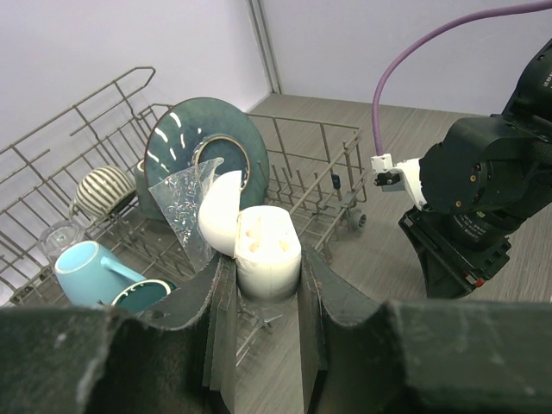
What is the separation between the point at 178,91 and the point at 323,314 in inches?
31.07

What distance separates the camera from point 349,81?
84.6cm

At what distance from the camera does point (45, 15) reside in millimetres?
539

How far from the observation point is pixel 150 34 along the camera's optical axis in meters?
0.68

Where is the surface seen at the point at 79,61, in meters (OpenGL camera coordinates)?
(-0.351, 0.262, -0.595)

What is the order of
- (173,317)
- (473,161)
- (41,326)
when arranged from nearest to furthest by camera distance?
(41,326), (173,317), (473,161)

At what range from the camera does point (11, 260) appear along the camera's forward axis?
594mm

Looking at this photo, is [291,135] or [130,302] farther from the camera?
[291,135]

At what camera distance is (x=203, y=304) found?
78mm

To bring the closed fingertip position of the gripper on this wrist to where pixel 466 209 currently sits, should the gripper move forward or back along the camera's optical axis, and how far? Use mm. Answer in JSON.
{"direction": "forward", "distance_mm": 94}

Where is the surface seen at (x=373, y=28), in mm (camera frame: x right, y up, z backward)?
(210, 390, -729)

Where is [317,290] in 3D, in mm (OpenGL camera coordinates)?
(11, -21, -89)

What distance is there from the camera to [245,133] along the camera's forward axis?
1.704 feet

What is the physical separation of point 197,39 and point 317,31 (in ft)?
0.94

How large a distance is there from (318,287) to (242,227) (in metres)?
0.04

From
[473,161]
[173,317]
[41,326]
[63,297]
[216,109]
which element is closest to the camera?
[41,326]

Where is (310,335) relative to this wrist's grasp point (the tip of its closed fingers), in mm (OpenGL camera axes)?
(12, -12, 68)

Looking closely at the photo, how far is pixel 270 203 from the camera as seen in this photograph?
603mm

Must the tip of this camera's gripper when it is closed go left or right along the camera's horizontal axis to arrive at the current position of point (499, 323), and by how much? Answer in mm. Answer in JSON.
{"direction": "right", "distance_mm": 25}

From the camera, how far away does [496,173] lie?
235mm

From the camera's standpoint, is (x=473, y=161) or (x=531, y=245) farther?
(x=531, y=245)

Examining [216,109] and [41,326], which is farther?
[216,109]

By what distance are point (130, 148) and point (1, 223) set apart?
26.1 cm

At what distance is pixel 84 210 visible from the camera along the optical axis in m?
0.61

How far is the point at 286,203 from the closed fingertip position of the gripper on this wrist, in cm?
45.7

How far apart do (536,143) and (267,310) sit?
233 mm

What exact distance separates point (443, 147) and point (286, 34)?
29.24 inches
